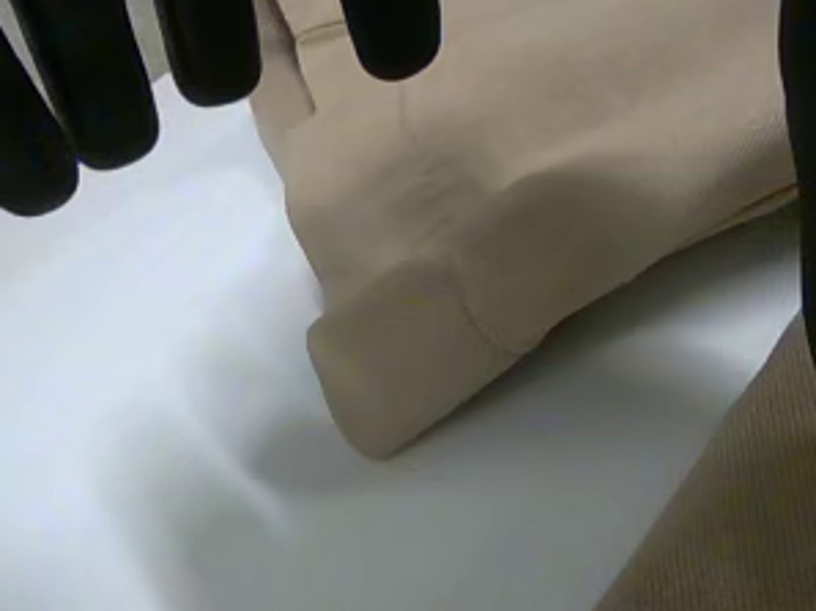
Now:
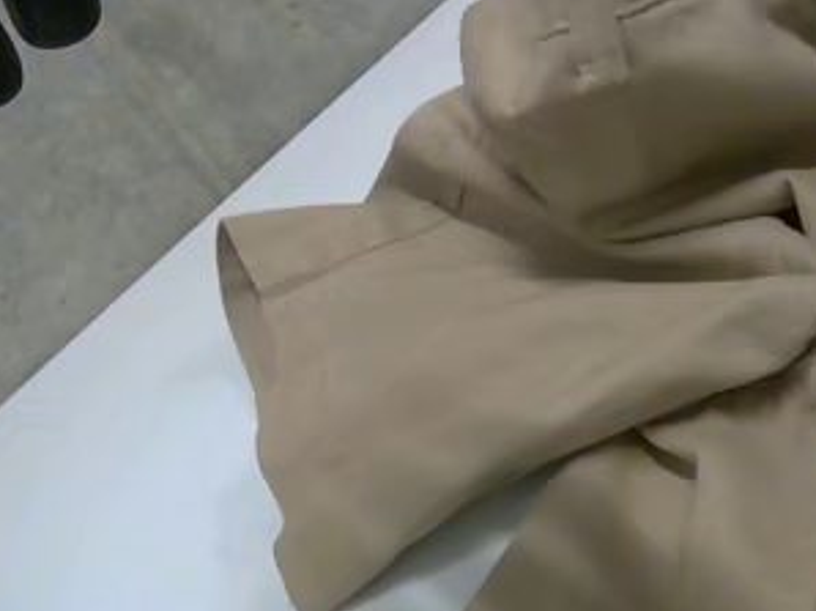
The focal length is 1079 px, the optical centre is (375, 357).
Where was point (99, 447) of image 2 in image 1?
[57, 266]
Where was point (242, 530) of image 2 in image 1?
[250, 341]
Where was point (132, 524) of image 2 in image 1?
[86, 348]
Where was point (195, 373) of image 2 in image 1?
[196, 171]
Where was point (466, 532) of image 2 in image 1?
[677, 306]
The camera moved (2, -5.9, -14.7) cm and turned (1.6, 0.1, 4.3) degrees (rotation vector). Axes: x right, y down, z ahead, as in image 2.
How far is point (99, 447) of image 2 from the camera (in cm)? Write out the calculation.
Match in image 1: (57, 266)
Lens distortion: small
With the camera's turn undone = (57, 266) rotated by (-1.6, -0.1, -4.3) degrees = (51, 320)
Parallax in y = 320 - 447 = -127 px
Pixels from centre = 320 - 357 = -37 px
Depth = (focal length * move down - pixels from centre * move ahead) / parallax = (1079 * (-5.9) - (-37) * (-14.7)) / (-127) = (-6366.1 - 543.9) / (-127) = -6910 / (-127) = 54.4 cm
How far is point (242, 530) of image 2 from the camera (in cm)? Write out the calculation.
Match in image 1: (250, 341)
Lens distortion: small
With the camera's turn undone = (250, 341) rotated by (-1.6, -0.1, -4.3) degrees = (248, 381)
Parallax in y = 381 - 530 = -149 px
Pixels from centre = 381 - 357 = 24 px
Depth = (focal length * move down - pixels from centre * move ahead) / parallax = (1079 * (-5.9) - 24 * (-14.7)) / (-149) = (-6366.1 - (-352.8)) / (-149) = -6013.3 / (-149) = 40.4 cm
